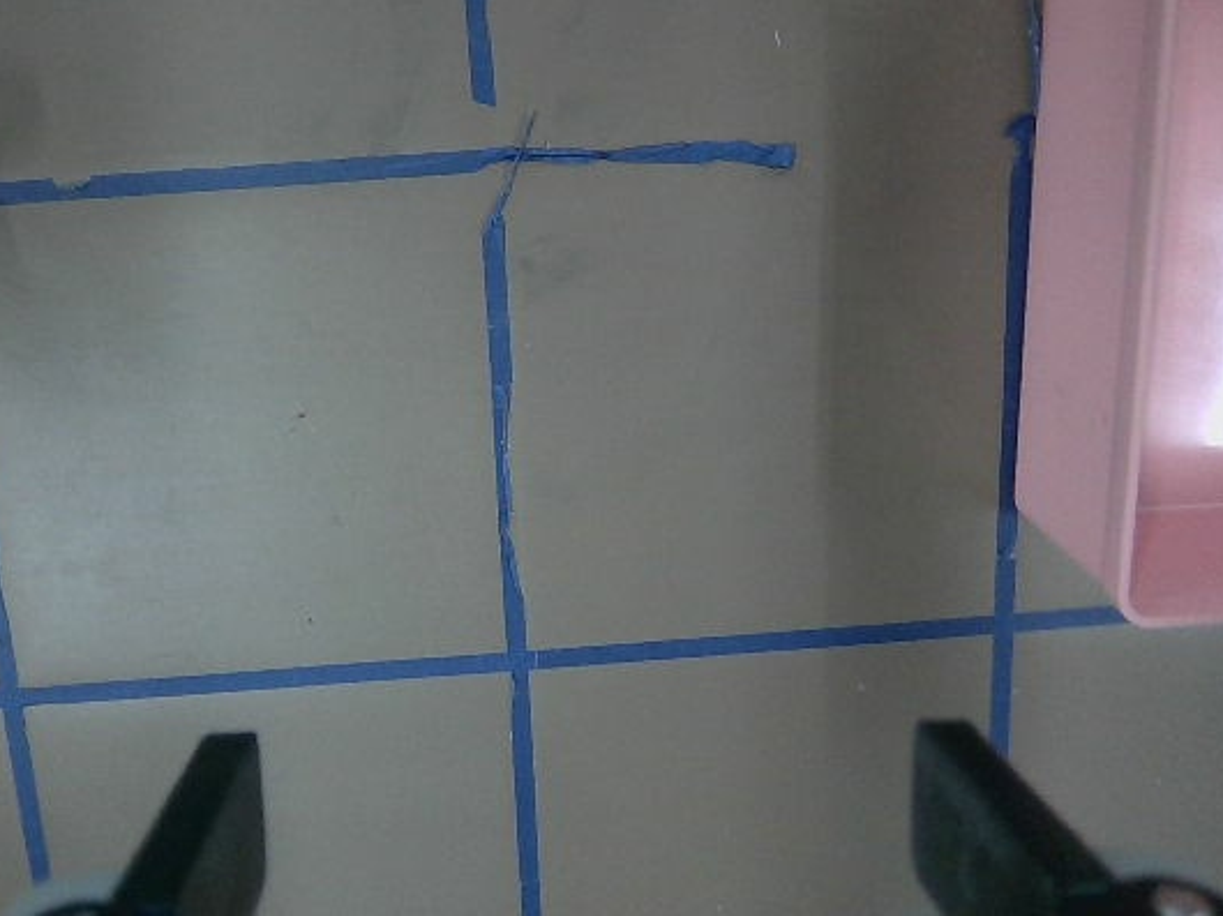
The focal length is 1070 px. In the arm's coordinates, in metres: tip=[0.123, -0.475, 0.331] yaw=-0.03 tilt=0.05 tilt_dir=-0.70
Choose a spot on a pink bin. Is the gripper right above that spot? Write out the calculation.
Pink bin: at (1129, 338)
Where the gripper would land: (507, 397)
Error right in the picture ≈ 0.227 m
Error up in the picture ≈ 0.031 m
Picture right, in the arm's axes = (cos(yaw), sin(yaw)) = (cos(-0.03), sin(-0.03)) = (1.000, -0.030)
Picture up, in the arm's axes = (-sin(yaw), cos(yaw)) = (0.030, 1.000)
Move = error right * picture right + error up * picture up = 0.227 * (1.000, -0.030) + 0.031 * (0.030, 1.000) = (0.228, 0.024) m
Goal = tip + move = (0.123, -0.475) + (0.228, 0.024) = (0.351, -0.451) m
Length of the move = sqrt(0.228^2 + 0.024^2) = 0.229 m
Lined up (within 0.02 m)? 0.229 >= 0.02, so no
